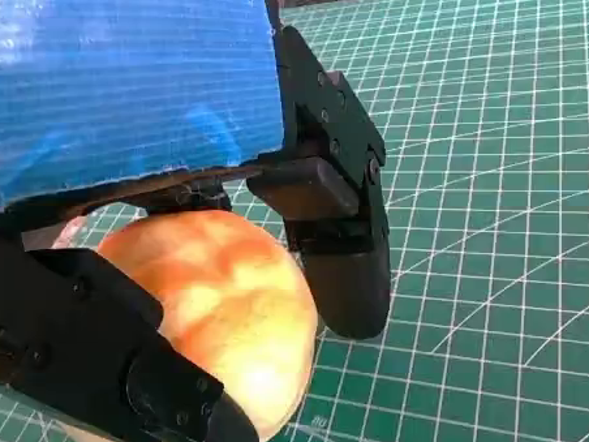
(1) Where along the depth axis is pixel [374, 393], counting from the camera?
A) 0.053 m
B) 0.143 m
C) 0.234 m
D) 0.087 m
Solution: B)
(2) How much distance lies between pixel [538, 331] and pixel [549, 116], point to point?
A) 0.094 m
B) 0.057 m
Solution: A)
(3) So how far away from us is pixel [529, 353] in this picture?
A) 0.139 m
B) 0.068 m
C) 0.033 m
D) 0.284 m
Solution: A)
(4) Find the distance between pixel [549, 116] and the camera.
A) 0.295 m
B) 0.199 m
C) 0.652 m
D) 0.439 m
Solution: B)
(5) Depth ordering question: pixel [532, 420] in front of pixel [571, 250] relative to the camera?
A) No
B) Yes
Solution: B)
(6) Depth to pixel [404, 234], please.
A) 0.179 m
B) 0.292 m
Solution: A)
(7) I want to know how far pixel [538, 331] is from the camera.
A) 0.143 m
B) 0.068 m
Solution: A)
